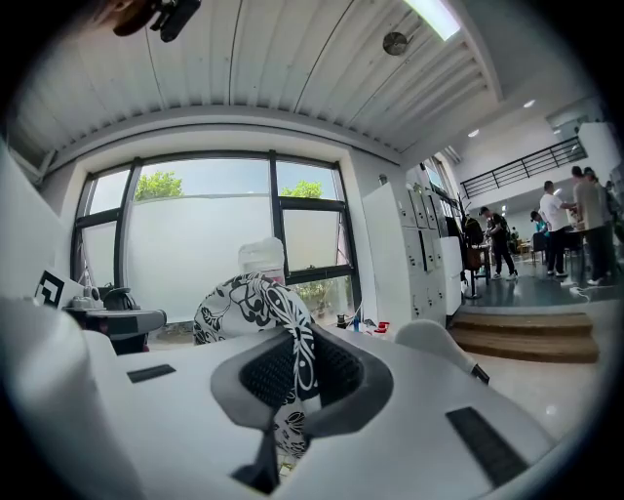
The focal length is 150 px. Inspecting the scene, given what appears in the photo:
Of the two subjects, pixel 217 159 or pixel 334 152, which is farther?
pixel 334 152

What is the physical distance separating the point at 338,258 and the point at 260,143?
1683 mm

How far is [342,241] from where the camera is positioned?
74.12 inches

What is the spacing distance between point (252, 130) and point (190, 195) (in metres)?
0.924

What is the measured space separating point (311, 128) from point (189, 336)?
2.571m

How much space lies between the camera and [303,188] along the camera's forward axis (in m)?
1.746

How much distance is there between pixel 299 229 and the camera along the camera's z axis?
165.4 cm

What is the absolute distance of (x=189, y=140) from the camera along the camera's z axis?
1.060 metres

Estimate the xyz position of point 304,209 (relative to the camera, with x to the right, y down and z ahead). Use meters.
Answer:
(-0.048, -0.487, 1.666)

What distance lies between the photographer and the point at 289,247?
5.190 ft

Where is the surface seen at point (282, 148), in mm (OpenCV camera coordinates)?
(-318, -1229, 1542)

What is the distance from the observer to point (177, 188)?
1.166m

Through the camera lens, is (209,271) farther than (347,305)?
No

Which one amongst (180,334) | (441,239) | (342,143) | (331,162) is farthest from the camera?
(331,162)

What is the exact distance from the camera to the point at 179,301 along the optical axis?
1.085 metres

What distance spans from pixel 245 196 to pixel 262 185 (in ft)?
0.795

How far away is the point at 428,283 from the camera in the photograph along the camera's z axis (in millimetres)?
1227
